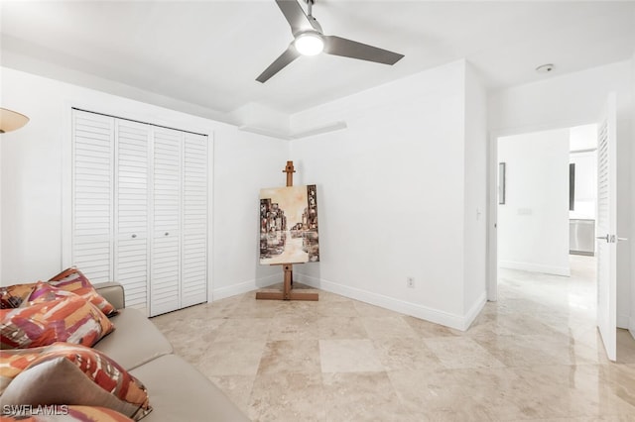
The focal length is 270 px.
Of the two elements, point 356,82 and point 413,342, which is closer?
point 413,342

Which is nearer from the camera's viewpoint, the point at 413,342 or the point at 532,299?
the point at 413,342

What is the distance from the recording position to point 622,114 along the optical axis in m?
2.63

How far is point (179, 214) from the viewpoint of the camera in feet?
10.3

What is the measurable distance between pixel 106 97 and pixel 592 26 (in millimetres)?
4268

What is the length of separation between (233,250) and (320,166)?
169 cm

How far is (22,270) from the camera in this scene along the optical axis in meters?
2.19

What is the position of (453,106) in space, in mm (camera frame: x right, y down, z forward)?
(1340, -1028, 2623)

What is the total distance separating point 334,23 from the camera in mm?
2096

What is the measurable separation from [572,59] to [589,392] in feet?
9.42

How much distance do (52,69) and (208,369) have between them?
11.0 ft

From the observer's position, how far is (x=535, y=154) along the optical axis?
4.64 metres

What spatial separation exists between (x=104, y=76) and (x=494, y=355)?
471cm

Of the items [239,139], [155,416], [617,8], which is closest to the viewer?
[155,416]

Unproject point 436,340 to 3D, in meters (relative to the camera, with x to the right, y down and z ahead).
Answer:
(1.07, 1.17, 2.41)

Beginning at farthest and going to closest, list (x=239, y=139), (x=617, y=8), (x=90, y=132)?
1. (x=239, y=139)
2. (x=90, y=132)
3. (x=617, y=8)

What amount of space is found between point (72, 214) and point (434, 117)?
3.58m

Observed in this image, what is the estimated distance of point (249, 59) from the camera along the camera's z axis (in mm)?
2635

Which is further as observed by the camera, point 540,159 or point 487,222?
point 540,159

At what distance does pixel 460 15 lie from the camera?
2012 mm

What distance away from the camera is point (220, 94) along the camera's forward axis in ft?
11.4

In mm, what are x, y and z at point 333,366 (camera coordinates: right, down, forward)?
(125, 1185, 2037)

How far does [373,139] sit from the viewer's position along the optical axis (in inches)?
127
